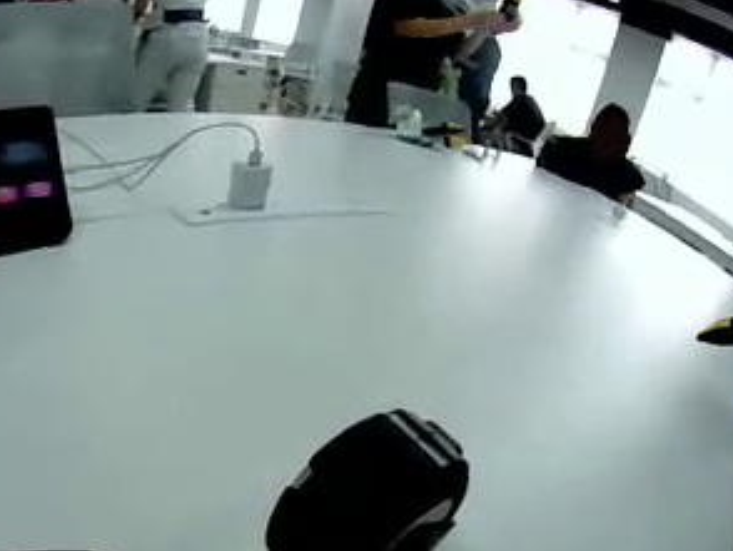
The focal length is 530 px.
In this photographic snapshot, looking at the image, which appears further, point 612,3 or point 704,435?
point 612,3

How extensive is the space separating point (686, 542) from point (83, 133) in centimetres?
101.2

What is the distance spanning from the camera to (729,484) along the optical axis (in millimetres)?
397

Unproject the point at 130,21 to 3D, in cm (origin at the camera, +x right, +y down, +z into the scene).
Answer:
(-51.7, -63.4, 105.6)

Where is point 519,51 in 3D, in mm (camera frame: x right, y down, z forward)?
(1923, -2890, 6020)

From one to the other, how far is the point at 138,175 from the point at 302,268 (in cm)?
30.8

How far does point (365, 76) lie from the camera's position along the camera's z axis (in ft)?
5.857

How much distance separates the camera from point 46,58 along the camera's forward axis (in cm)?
93.5

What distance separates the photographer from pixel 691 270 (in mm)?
1314

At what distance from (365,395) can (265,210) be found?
33.6cm

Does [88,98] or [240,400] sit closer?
[240,400]

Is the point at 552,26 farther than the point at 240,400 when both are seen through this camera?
Yes

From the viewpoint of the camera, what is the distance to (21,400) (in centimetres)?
25.6

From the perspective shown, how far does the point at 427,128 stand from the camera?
1479mm

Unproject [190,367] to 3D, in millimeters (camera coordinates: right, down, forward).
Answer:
(-115, 58, 328)

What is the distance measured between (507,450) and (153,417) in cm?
23.7

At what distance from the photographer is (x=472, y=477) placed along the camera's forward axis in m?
0.311

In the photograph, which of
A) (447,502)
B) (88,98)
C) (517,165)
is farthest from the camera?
(517,165)

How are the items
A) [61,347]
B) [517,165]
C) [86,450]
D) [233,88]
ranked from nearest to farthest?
[86,450], [61,347], [517,165], [233,88]

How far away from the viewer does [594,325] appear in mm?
628

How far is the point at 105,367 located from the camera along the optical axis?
0.304 m

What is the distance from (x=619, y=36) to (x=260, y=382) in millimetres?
6470

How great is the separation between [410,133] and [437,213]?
2.145 feet
